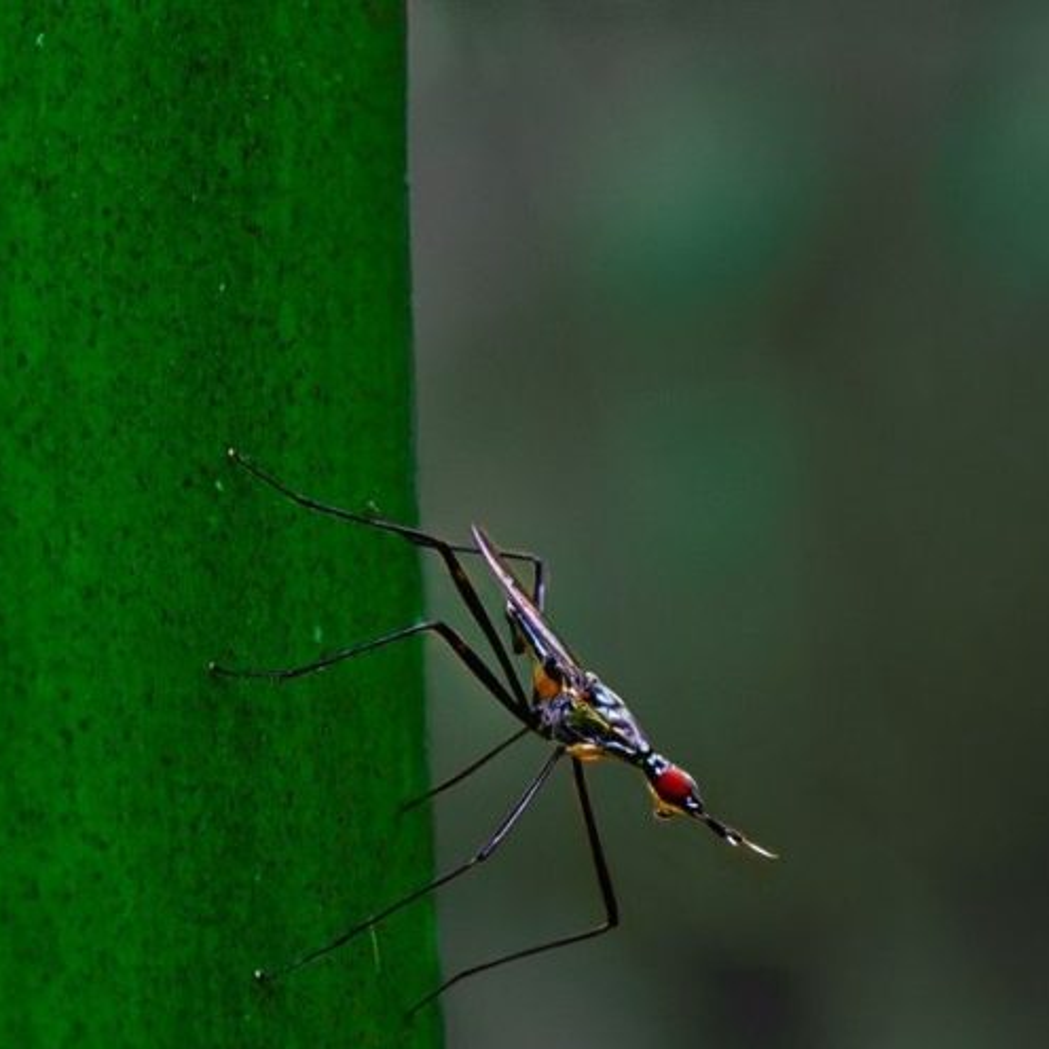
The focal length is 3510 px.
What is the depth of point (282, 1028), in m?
0.066
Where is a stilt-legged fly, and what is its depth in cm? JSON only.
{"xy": [542, 715], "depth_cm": 9.2}
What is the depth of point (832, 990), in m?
0.125
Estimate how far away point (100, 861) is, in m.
0.064
